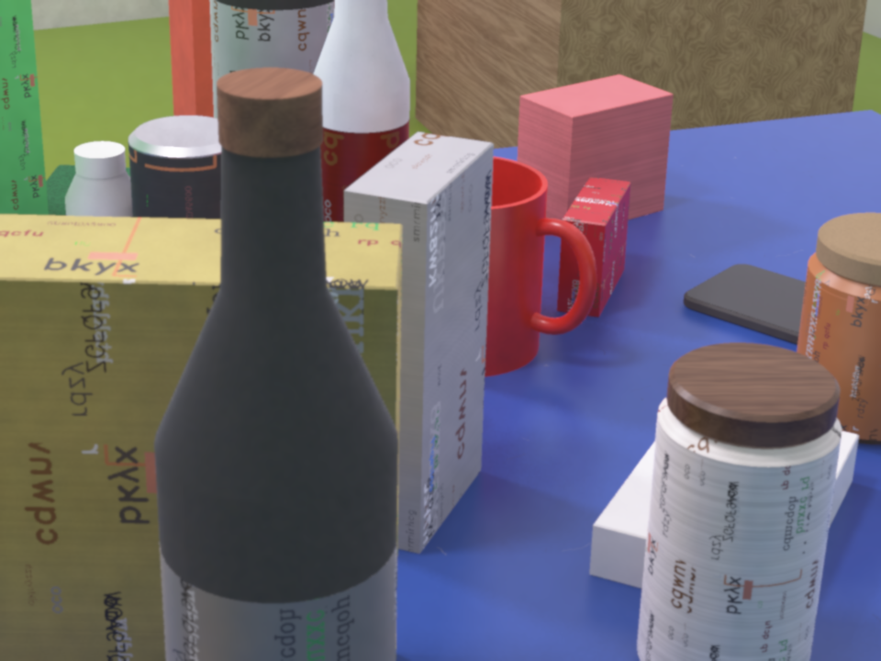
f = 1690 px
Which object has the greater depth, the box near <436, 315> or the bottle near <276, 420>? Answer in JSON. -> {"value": "box"}
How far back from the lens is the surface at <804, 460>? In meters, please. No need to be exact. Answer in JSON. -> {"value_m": 0.66}
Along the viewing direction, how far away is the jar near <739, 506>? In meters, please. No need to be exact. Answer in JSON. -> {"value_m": 0.66}
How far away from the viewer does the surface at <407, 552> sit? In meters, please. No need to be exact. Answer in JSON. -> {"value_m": 0.81}
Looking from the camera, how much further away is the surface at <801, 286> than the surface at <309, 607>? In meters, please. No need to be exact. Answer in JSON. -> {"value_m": 0.57}
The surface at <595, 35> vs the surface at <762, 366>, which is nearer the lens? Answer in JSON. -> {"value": "surface at <762, 366>"}
